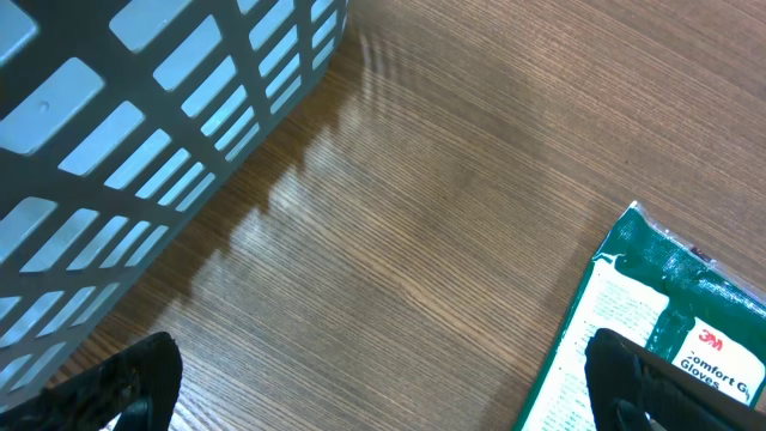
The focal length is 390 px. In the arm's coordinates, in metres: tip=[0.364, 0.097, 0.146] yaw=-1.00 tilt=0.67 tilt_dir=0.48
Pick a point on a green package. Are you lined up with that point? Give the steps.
Green package: pixel (661, 293)
Going straight down, the gripper lands at: (365, 320)
Offset right in the picture ≈ 0.196 m
Offset up in the picture ≈ 0.018 m
Picture right, in the arm's axes = (cos(yaw), sin(yaw)) = (cos(-1.00), sin(-1.00)) = (0.540, -0.841)
Picture up, in the arm's axes = (-sin(yaw), cos(yaw)) = (0.841, 0.540)
Move = offset right × picture right + offset up × picture up = 0.196 × (0.540, -0.841) + 0.018 × (0.841, 0.540) = (0.121, -0.155) m
New position = tip + move = (0.364, 0.097) + (0.121, -0.155) = (0.485, -0.058) m
Distance to move = √(0.121² + (-0.155)²) = 0.197 m
Lined up (within 0.02 m)? 0.197 ≥ 0.02, so no
